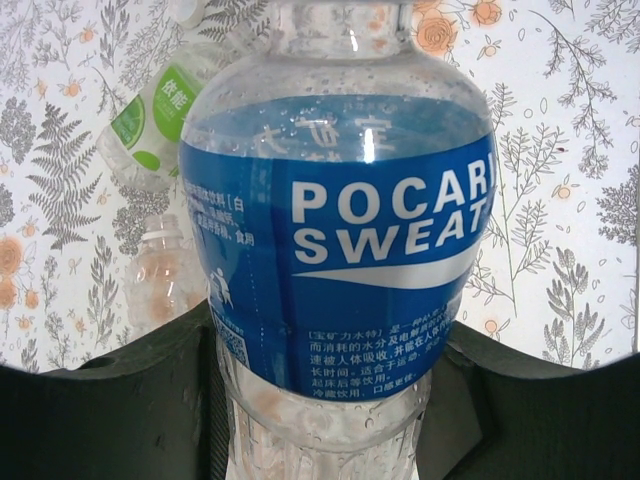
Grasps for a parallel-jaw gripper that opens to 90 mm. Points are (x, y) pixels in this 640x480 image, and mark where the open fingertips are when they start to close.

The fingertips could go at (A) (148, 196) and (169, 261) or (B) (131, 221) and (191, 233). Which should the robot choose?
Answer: B

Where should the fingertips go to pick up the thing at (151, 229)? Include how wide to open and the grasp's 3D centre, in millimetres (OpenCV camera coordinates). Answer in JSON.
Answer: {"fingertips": [[157, 251], [162, 209]], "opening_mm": 39, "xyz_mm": [-144, -9, 360]}

